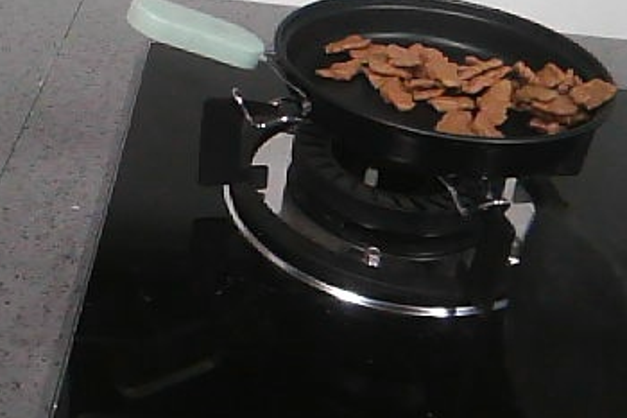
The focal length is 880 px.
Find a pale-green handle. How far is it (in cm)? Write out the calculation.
Location: (176, 26)
Edge pixels: (130, 10), (264, 55)
Size in pixels = √((264 - 130)² + (55 - 10)²) = 141 px
Actual size ≈ 6.3 cm
Distance from the camera = focal length × actual size / size in pixels = 880 × 6.3 / 141 = 39.3 cm
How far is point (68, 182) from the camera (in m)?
0.470
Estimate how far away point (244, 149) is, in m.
0.448
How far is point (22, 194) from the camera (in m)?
0.456
